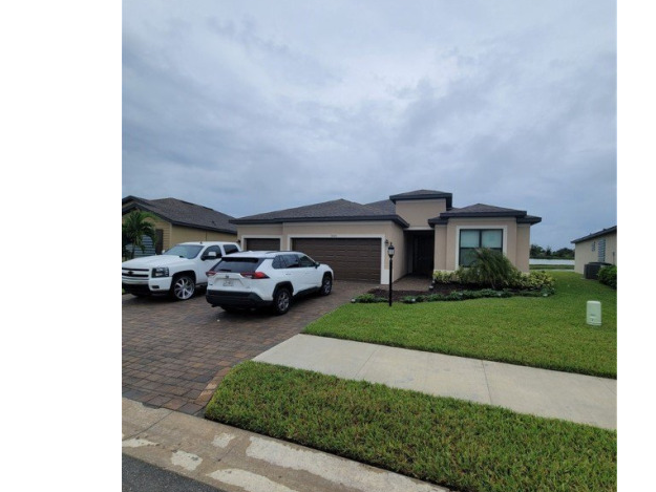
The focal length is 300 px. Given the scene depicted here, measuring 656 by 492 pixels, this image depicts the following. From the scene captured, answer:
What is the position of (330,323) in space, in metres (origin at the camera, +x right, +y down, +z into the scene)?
(0.07, 1.62, 6.28)

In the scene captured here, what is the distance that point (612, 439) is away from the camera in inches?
93.0

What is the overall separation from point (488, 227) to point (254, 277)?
993 centimetres

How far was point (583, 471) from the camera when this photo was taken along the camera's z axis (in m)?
2.05

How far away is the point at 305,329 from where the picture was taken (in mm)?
5944

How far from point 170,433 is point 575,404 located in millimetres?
4283

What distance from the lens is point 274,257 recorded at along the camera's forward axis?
7555 mm

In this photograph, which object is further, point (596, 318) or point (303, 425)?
point (596, 318)

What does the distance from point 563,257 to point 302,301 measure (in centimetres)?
4568

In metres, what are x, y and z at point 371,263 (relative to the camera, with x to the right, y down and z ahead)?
(1.88, 0.79, 12.84)

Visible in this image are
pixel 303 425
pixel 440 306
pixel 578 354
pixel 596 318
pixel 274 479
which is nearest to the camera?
pixel 274 479

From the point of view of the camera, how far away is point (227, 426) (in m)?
3.15

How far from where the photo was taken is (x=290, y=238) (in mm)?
14289

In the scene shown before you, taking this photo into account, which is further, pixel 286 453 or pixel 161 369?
pixel 161 369

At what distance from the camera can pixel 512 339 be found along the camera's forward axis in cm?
504

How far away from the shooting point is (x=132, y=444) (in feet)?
9.73

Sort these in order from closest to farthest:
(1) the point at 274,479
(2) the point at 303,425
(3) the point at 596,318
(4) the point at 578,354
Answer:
(1) the point at 274,479 → (2) the point at 303,425 → (4) the point at 578,354 → (3) the point at 596,318

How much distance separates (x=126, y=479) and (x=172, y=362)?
2432 millimetres

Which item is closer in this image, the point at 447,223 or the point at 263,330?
the point at 263,330

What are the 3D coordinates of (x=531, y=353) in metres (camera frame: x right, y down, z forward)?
(3.24, 1.71, 4.38)

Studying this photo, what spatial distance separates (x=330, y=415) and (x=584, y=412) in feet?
8.90

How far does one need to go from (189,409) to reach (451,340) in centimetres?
400

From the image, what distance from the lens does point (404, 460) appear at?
238 cm
